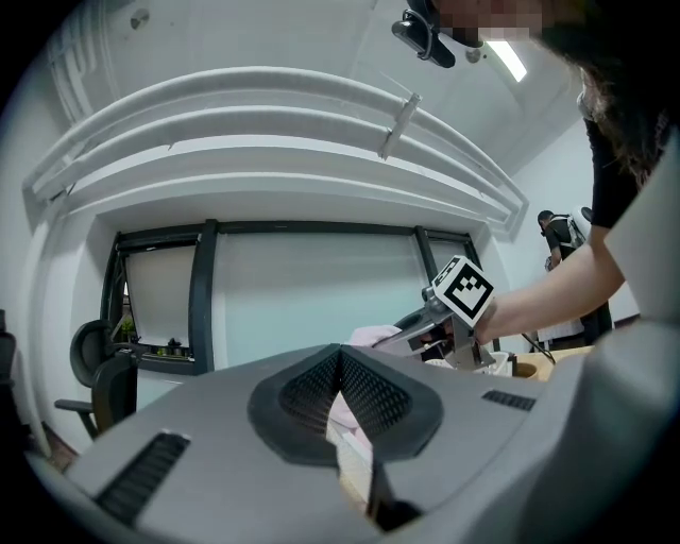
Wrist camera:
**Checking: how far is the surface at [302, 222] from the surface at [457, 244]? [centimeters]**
174.6cm

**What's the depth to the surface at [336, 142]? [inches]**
29.4in

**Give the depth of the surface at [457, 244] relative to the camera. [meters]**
1.647m

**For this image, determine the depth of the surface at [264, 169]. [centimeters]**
82.3cm

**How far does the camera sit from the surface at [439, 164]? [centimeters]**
92.7cm

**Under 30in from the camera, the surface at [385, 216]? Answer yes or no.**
no

